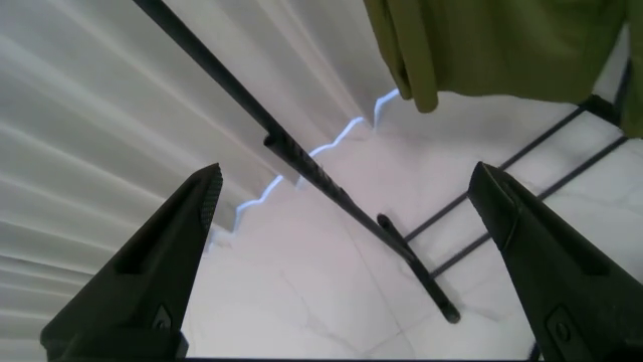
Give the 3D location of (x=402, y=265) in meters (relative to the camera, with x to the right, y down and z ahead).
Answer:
(0.275, 0.274, 1.076)

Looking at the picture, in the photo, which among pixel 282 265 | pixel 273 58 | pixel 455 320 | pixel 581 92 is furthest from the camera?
pixel 282 265

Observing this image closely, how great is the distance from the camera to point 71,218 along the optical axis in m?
1.175

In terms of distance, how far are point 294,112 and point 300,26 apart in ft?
1.131

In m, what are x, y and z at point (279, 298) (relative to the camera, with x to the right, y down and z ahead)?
(-0.151, 0.442, 1.248)

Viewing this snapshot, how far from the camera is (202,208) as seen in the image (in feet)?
0.619

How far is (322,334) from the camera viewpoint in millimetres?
1098

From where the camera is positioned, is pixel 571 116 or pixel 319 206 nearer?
pixel 571 116

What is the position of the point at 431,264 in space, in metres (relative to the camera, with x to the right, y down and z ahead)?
(0.357, 0.260, 1.033)

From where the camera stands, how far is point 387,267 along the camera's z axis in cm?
109.7

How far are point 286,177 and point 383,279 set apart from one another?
0.610 meters

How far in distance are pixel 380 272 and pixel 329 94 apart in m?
0.707

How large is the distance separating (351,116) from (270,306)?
0.846 meters

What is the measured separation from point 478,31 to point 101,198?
127.3 centimetres

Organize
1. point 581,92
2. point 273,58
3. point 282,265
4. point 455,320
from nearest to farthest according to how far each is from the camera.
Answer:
1. point 581,92
2. point 455,320
3. point 273,58
4. point 282,265

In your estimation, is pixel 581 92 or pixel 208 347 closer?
pixel 581 92

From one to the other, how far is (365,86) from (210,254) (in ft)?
3.397

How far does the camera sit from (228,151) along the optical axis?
129.3cm

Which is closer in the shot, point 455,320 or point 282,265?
point 455,320

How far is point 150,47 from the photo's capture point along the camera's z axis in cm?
93.0

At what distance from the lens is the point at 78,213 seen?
117.3 centimetres

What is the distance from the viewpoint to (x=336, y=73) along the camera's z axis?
1.199 meters

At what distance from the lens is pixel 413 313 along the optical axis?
0.991 metres
